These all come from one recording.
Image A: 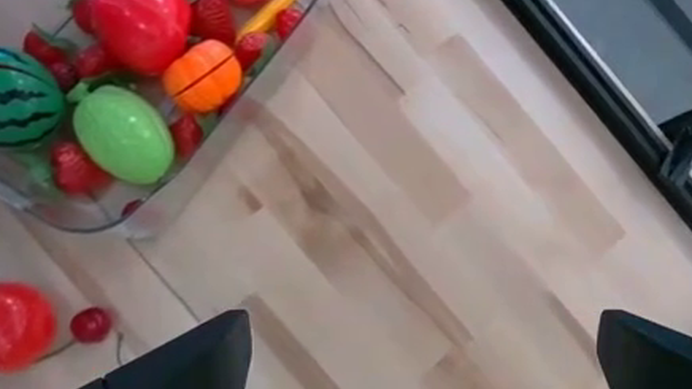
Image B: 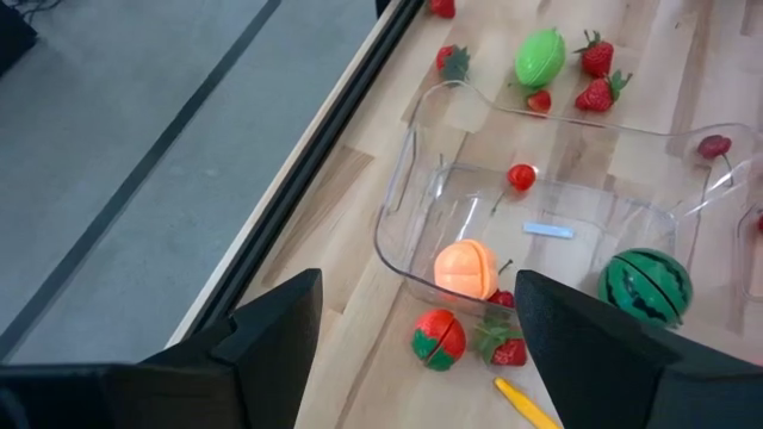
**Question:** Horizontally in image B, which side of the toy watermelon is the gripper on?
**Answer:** left

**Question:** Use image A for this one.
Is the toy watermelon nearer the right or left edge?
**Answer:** left

